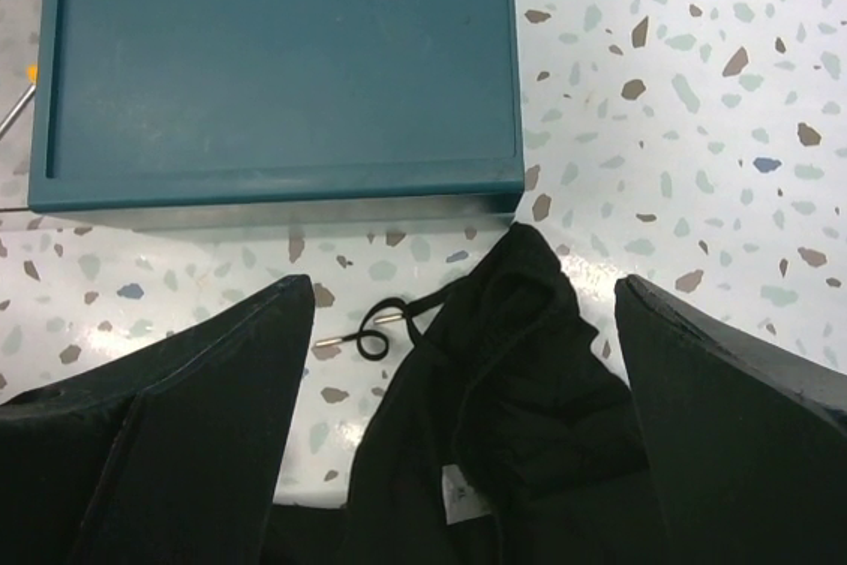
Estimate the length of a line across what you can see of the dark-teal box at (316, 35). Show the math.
True span: about 22.7 cm
Edges: (42, 35), (514, 35)
Span in the image = 514 - 42 = 472 px
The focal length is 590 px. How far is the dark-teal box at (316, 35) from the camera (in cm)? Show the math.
Distance from the camera = focal length * true span / span in the image = 590 * 22.7 / 472 = 28.4 cm
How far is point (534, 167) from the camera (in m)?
0.430
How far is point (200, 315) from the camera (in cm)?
42.1
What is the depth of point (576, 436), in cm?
36.8
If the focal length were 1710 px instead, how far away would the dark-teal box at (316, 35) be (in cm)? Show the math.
Distance from the camera = focal length * true span / span in the image = 1710 * 22.7 / 472 = 82.2 cm
